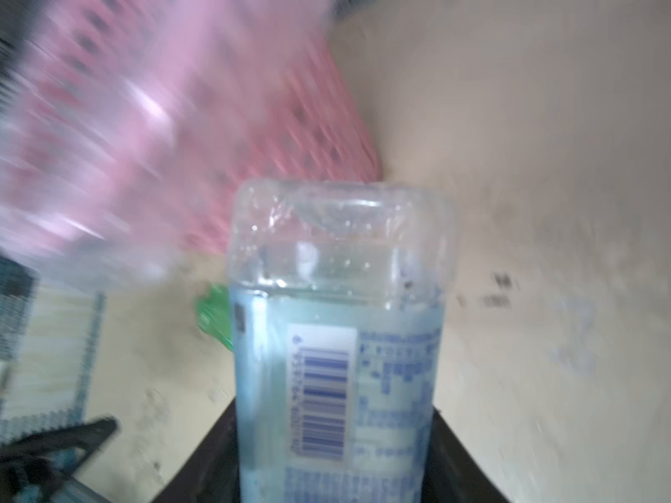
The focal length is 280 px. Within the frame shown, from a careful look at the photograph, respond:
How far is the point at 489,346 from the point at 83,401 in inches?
29.41

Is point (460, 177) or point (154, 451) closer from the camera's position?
point (460, 177)

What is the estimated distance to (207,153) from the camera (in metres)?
0.135

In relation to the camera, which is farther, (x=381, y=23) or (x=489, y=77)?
(x=381, y=23)

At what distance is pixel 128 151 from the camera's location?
11.1 cm

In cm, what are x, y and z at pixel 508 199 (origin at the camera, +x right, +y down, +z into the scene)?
(16.8, -4.7, 27.9)

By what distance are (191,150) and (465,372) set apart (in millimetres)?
273

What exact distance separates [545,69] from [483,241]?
17.5cm

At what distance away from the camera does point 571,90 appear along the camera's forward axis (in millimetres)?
274

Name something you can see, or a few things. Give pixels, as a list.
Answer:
- clear plastic bottle (339,326)

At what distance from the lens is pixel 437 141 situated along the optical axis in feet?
1.069

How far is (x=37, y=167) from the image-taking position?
0.215 meters

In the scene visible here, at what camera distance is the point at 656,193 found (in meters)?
0.231

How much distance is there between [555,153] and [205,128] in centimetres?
30.2

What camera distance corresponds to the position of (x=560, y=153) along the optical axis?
0.267 metres

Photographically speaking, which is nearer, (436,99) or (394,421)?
(394,421)

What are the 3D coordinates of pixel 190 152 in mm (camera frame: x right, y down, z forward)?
(-66, -42, 127)

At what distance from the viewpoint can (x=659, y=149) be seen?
9.28 inches
